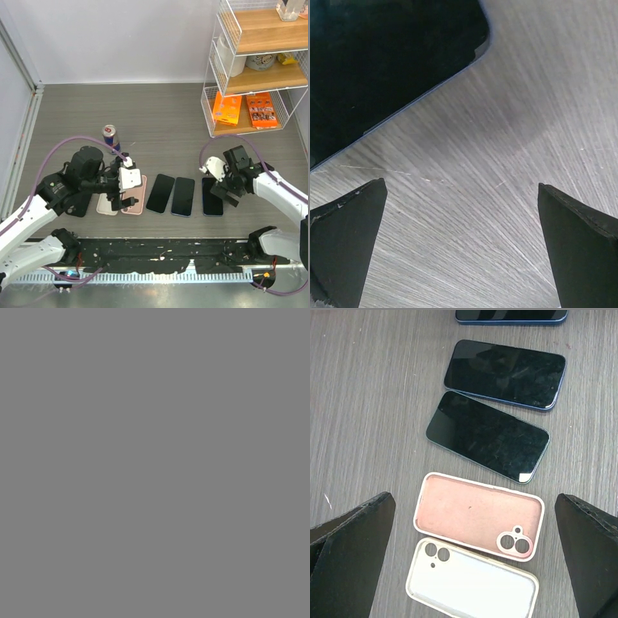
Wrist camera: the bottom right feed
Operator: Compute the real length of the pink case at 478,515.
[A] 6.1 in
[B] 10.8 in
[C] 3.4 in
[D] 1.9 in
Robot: A
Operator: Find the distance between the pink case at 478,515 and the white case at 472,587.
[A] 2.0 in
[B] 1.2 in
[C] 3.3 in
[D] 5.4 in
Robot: C
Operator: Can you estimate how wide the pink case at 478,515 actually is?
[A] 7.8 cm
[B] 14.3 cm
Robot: A
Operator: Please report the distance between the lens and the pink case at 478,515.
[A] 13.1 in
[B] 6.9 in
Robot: A
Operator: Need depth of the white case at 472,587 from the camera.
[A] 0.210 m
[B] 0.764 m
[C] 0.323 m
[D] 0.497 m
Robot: C
